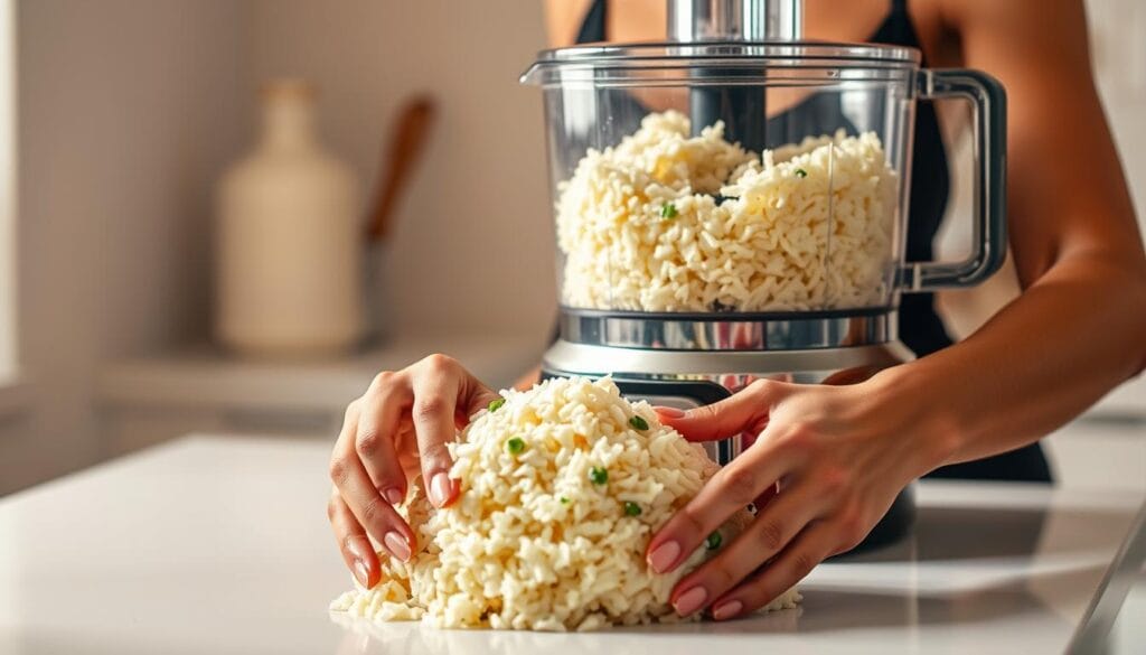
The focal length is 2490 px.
Question: Measure the white ceramic jar at pixel [289, 239] for me, longest side. Answer in feet.
Answer: Best guess, 1.0 ft.

Question: Does a 0.2 ft opening suffice to grasp the white ceramic jar at pixel [289, 239] across its width? Write 1 for yes and 0 for no.
Answer: 0

Question: The white ceramic jar at pixel [289, 239] and the pile of cauliflower rice at pixel [547, 518]: which is further from the camera?
Answer: The white ceramic jar is the farther one.

